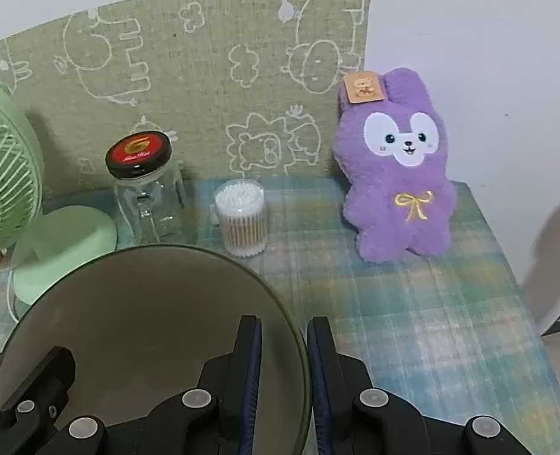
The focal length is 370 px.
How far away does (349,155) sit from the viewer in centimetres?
39.5

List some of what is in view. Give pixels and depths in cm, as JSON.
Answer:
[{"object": "purple bunny", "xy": [403, 166], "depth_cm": 37.0}]

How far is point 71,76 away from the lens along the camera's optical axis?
1.268ft

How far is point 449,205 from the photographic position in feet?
1.28

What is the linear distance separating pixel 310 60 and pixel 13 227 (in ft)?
1.22

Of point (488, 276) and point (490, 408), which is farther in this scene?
point (488, 276)

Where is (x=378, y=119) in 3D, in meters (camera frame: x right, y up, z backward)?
(0.107, 0.118, -0.376)

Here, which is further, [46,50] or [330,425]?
[46,50]

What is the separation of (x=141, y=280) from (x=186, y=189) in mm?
368

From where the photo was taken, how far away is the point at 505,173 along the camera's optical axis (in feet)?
1.70

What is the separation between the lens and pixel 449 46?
14.95 inches

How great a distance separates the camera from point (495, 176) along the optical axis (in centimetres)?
52.3

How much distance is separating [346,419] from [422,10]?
17.08 inches

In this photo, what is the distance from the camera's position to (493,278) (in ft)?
1.26

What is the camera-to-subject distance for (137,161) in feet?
1.10

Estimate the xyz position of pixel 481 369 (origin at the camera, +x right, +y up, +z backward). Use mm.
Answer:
(202, -141, -308)

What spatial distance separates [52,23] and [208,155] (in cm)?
28.4

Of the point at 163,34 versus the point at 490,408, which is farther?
the point at 163,34
